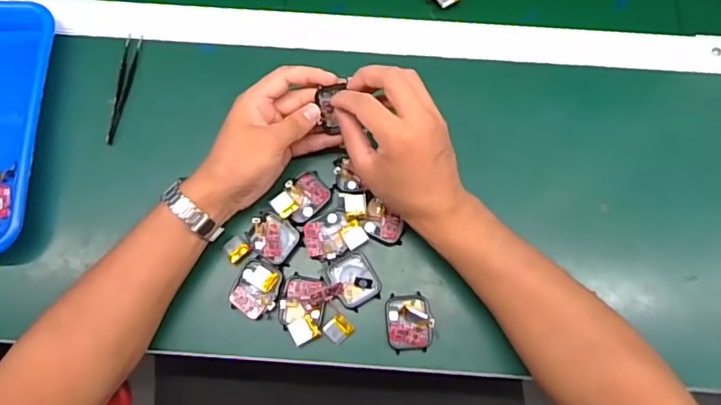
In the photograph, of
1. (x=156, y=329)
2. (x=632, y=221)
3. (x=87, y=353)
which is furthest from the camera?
(x=632, y=221)

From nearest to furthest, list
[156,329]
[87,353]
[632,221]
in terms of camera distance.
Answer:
[87,353] < [156,329] < [632,221]

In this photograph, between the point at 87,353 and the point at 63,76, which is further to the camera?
the point at 63,76

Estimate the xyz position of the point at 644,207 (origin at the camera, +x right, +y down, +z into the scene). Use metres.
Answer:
(0.262, 0.004, 0.482)

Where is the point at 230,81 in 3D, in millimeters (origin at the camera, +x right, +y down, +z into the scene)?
(-130, -120, 510)

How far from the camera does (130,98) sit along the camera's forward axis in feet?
1.626

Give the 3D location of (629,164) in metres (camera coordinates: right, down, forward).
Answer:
(0.253, -0.037, 0.491)

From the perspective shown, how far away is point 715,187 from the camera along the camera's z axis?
484 mm

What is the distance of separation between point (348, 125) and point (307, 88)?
52mm

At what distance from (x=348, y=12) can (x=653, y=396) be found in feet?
1.452

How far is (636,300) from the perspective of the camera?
459 mm

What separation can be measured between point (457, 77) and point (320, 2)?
0.556 ft

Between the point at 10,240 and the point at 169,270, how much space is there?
15.7 cm

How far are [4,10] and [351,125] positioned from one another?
0.352m

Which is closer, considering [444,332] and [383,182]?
[383,182]

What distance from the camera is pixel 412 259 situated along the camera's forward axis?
46.9 centimetres

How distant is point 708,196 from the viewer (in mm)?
482

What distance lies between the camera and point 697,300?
458mm

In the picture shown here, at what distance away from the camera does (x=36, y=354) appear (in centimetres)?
37.8

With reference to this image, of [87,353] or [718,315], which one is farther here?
[718,315]

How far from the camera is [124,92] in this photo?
0.495m

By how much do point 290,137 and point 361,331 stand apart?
0.573 feet

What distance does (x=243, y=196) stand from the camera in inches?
17.30
